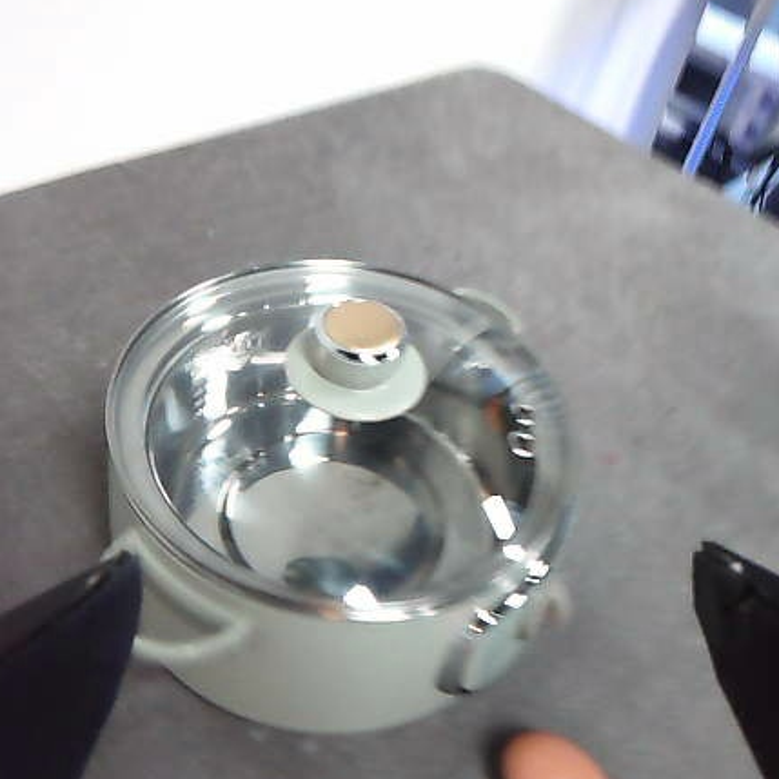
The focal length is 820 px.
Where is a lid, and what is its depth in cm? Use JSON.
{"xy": [309, 387], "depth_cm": 39.2}
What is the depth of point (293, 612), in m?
0.35
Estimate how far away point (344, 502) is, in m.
0.52
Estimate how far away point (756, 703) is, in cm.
11.4
